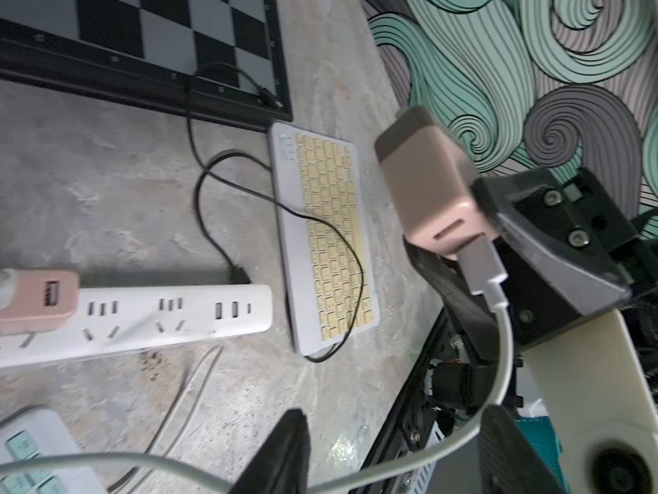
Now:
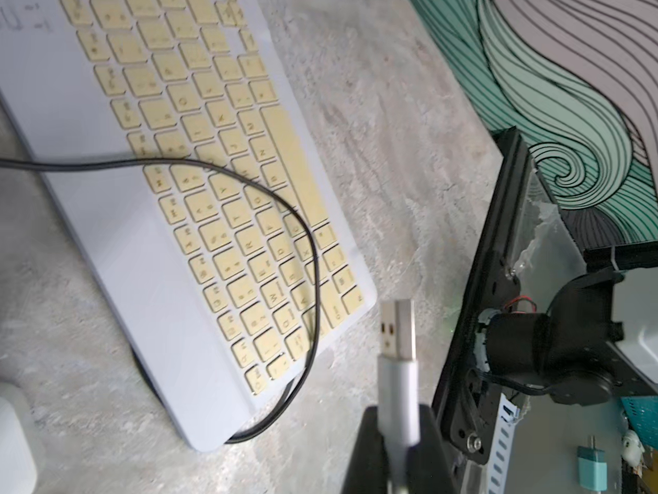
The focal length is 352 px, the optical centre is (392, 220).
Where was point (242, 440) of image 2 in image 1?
[312, 361]
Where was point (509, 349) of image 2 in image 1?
[446, 379]
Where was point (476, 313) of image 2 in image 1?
[429, 358]
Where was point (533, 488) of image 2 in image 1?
out of view
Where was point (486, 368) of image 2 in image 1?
[430, 392]
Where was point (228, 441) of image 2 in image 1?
[307, 358]
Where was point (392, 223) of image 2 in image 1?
[393, 285]
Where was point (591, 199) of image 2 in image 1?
hidden
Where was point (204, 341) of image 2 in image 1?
[310, 305]
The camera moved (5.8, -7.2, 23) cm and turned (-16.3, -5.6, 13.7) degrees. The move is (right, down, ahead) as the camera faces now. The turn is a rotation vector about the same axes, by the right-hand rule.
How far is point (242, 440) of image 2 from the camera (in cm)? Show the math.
Match in image 1: (312, 361)
Lens distortion: small, but non-square pixels can throw off triangulation
Estimated depth: about 19.7 cm
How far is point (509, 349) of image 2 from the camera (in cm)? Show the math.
Match in image 1: (446, 379)
Lens distortion: small, but non-square pixels can throw off triangulation
Estimated depth: about 32.7 cm
